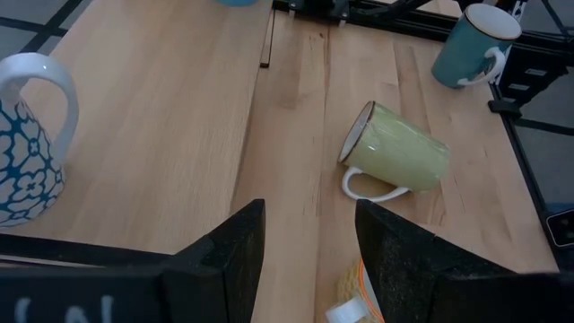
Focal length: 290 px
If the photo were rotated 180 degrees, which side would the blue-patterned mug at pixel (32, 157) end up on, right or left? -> right
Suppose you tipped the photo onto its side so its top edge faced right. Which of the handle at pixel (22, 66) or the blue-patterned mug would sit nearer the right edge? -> the handle
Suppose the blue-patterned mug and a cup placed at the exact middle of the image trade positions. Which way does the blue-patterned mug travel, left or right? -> right
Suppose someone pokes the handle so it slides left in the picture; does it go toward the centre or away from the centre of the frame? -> away from the centre
